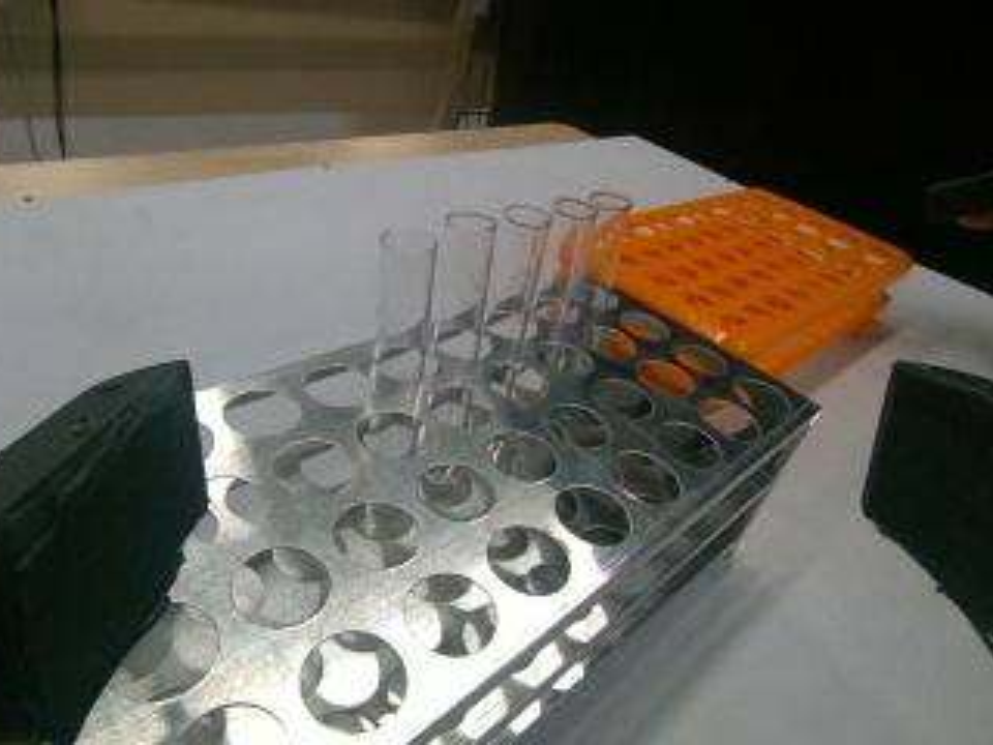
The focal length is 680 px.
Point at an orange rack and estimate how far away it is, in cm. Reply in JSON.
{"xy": [764, 274], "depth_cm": 37.5}
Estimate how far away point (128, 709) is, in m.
0.103
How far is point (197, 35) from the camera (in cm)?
148.8
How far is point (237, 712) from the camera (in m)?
0.112
